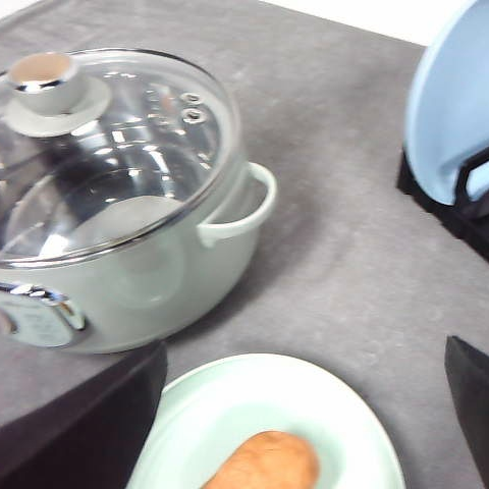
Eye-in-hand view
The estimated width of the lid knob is 4cm.
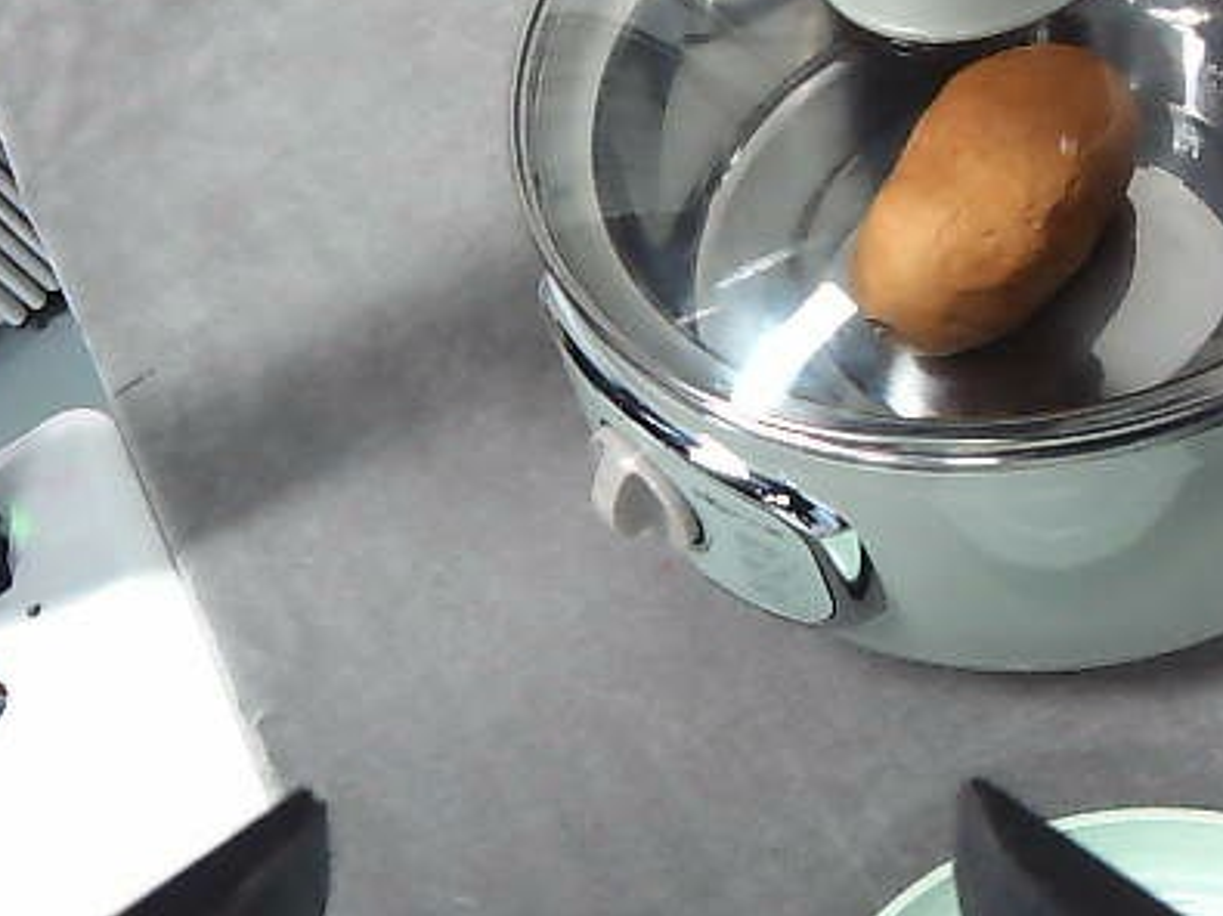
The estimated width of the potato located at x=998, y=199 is 6cm.
